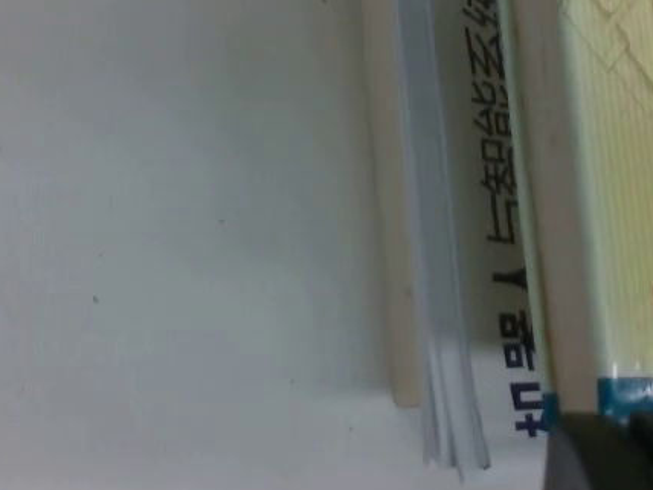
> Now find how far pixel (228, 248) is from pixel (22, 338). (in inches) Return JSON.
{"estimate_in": 2.9}
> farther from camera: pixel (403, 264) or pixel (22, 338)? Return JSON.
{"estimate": "pixel (403, 264)"}
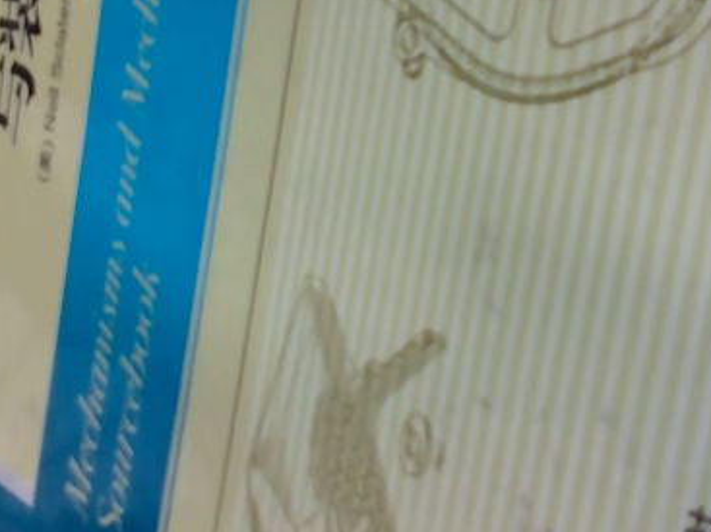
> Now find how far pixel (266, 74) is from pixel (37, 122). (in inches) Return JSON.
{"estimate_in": 2.5}
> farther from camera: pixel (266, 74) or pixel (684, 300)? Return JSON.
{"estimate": "pixel (266, 74)"}
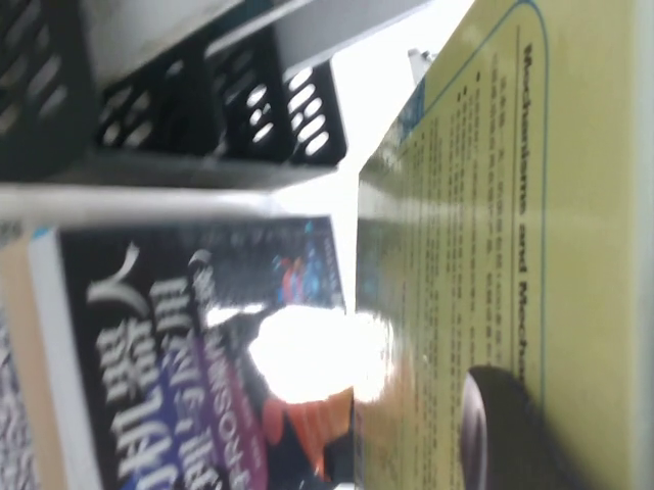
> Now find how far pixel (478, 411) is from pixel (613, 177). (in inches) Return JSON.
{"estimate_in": 1.6}
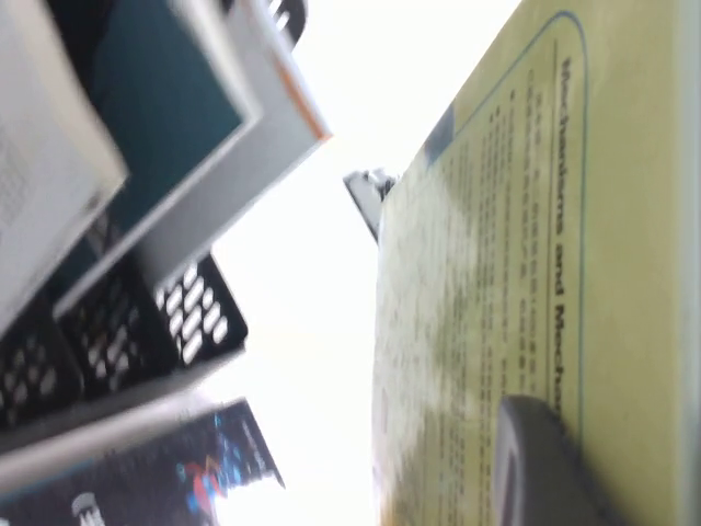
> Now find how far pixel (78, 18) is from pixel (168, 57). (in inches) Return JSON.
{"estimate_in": 2.5}
